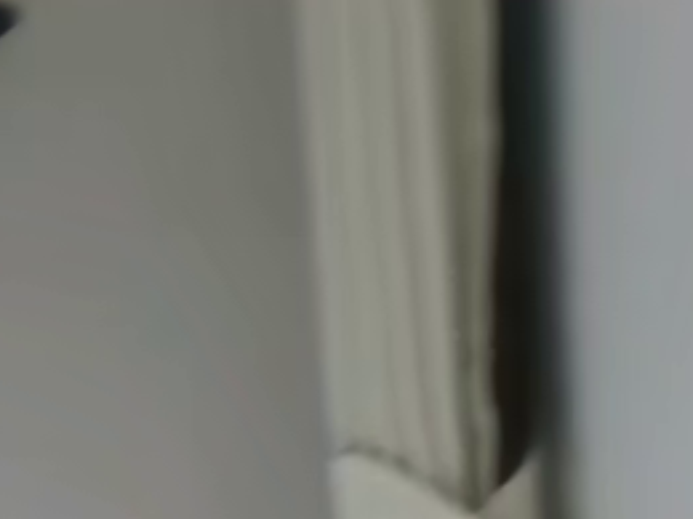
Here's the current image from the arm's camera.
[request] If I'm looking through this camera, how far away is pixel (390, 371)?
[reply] Around 1.30m.
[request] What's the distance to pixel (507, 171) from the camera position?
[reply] Around 1.32m.
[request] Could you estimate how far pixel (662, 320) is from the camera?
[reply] Around 1.05m.
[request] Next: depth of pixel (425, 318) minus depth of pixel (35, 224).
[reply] Around -0.25m.
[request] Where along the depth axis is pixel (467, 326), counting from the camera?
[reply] Around 1.26m.
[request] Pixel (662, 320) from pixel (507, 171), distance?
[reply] Around 0.30m.
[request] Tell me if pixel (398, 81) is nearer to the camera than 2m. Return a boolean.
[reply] True
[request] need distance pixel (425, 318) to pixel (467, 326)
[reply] Around 0.03m.
